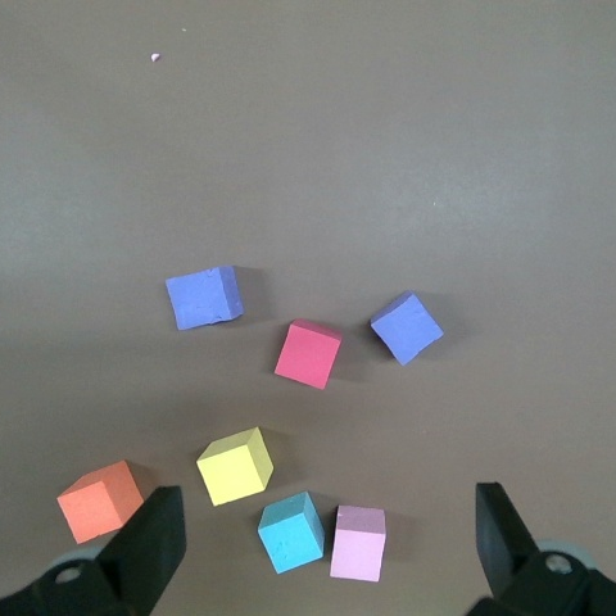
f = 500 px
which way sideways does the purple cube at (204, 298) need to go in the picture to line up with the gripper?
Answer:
right
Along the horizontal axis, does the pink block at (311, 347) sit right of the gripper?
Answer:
nope
